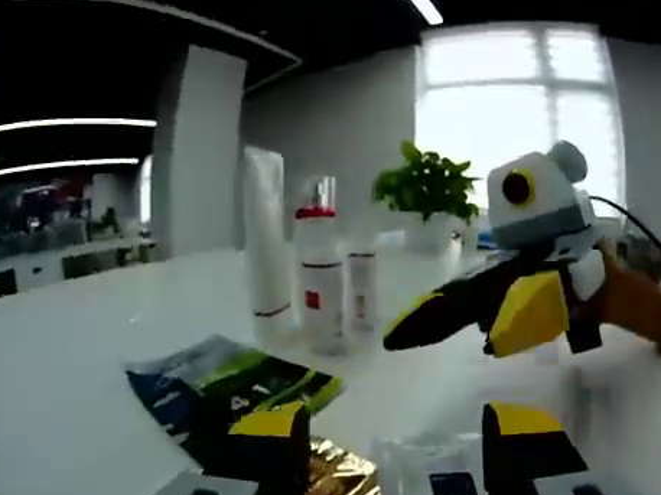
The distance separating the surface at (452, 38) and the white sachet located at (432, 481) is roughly 3000 millimeters.
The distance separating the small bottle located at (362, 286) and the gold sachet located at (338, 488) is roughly 214 millimeters.
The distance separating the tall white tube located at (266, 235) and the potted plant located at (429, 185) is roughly 787 millimeters.
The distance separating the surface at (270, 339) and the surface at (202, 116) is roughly 2774 millimeters.
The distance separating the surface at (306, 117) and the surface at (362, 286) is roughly 3091 millimeters.
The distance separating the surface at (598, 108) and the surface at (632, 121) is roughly 308 millimeters.
